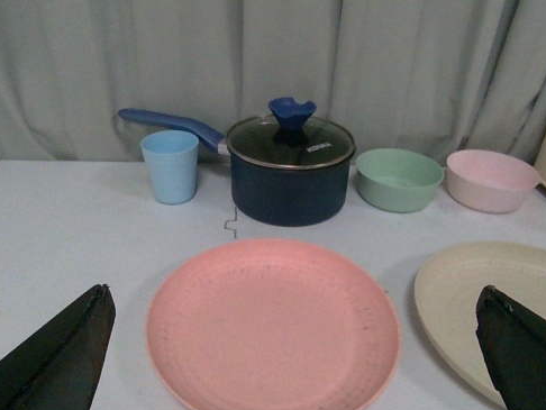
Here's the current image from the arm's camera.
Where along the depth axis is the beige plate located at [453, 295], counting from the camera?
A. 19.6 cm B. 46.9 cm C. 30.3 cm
B
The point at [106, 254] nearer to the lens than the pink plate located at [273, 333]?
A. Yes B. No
B
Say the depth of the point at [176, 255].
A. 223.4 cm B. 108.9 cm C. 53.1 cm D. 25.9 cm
C
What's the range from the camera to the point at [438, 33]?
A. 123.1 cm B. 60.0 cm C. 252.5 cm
B
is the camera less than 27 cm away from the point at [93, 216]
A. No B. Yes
A
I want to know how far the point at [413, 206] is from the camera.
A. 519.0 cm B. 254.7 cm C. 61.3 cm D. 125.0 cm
C
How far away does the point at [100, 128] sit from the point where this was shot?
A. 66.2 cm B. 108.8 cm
A
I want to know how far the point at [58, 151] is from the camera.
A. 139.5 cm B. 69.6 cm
B
